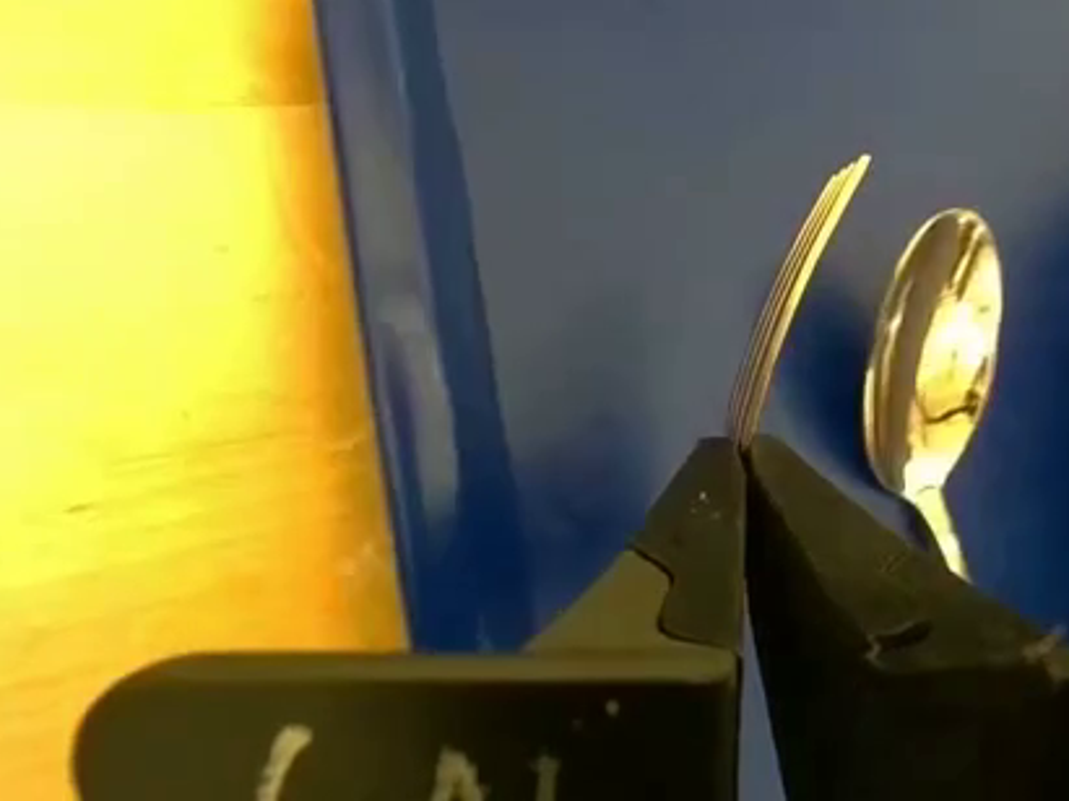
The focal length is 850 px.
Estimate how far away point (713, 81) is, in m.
0.161
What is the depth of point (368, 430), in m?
0.120
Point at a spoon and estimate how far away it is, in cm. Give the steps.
Pixel: (942, 302)
Endpoints: (912, 503), (950, 212)
Apparent size = √((950 - 912)² + (503 - 212)²) = 293 px
Actual size ≈ 5.4 cm
Depth = focal length · actual size / apparent size = 850 · 5.4 / 293 = 15.7 cm
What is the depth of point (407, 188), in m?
0.119
